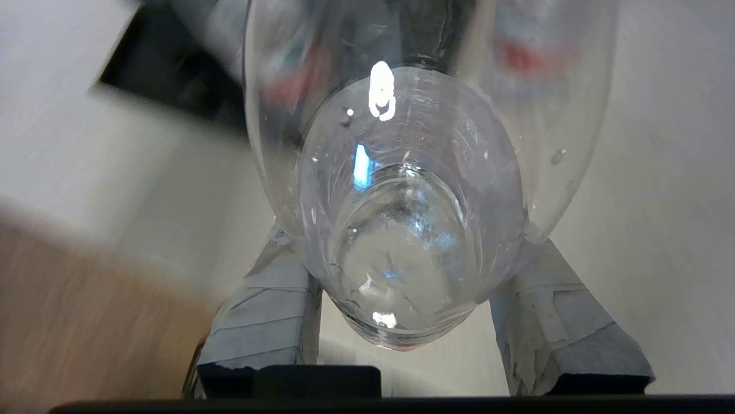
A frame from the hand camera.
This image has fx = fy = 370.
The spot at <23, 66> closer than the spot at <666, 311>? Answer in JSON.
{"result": false}
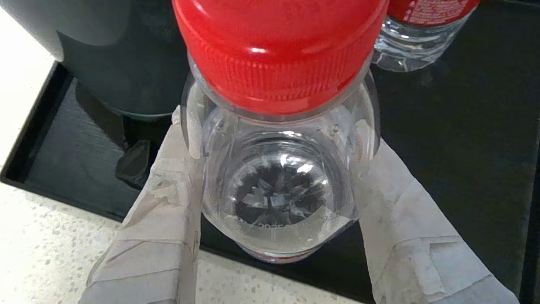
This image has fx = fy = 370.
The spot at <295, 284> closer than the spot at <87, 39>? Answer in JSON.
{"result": false}
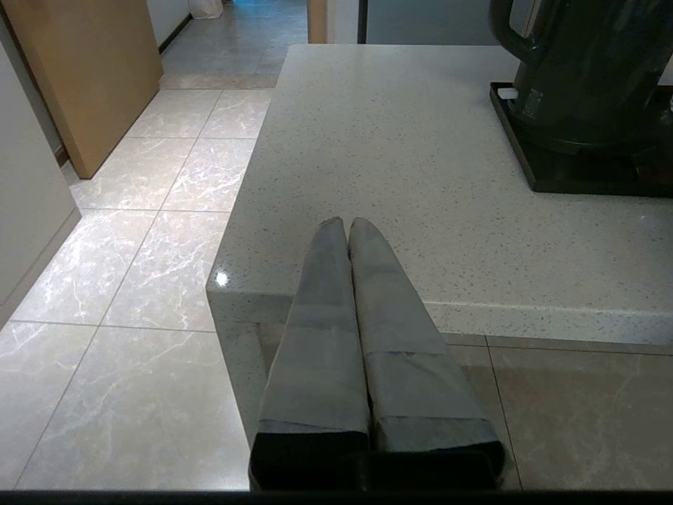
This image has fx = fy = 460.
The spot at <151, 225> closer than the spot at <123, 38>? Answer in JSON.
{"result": true}
